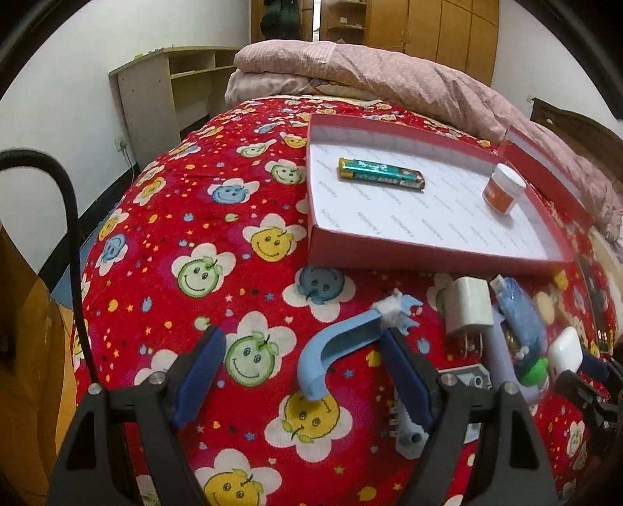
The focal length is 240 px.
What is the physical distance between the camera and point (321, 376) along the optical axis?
91 mm

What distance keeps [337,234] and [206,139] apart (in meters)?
0.237

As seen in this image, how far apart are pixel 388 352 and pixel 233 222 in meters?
0.126

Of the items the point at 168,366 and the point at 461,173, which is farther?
the point at 461,173

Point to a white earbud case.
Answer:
(566, 352)

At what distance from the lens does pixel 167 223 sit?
15.6 cm

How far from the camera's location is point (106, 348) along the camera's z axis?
0.333 ft

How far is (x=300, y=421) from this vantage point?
0.096m

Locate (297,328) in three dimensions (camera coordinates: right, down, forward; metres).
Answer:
(-0.002, 0.033, 0.123)

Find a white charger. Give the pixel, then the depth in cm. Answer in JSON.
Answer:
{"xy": [469, 309], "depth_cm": 10.3}

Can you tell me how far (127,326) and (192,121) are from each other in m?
2.021

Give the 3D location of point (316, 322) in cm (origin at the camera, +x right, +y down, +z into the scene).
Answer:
(0.8, 3.0, 12.5)

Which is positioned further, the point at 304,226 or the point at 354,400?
the point at 304,226

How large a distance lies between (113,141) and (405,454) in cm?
154.2

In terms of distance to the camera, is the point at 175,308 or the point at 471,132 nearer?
the point at 175,308

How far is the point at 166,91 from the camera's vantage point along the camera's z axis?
79.1 cm

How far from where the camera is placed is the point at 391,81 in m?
0.512

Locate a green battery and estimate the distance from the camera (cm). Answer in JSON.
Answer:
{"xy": [381, 174], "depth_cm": 18.4}

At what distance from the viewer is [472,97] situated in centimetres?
47.5

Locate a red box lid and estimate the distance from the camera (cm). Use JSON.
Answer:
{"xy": [389, 253], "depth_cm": 12.3}

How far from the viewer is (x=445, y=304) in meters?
0.125

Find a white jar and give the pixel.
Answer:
(503,193)
